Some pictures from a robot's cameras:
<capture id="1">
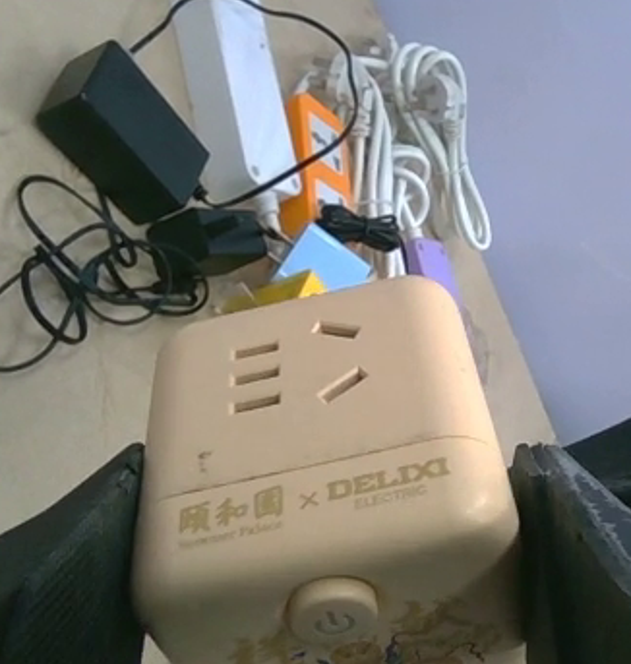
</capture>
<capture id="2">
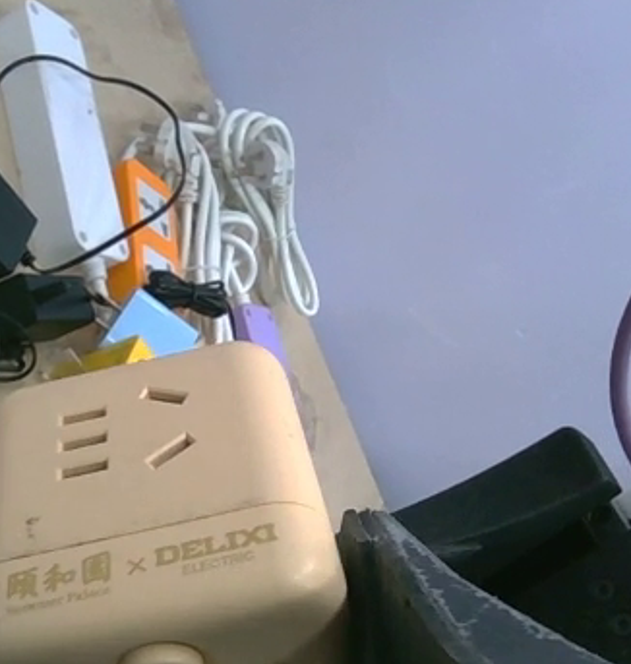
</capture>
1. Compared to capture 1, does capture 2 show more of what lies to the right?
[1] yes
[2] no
[1] yes
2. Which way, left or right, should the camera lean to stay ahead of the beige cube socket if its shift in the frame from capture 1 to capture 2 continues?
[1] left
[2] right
[1] left
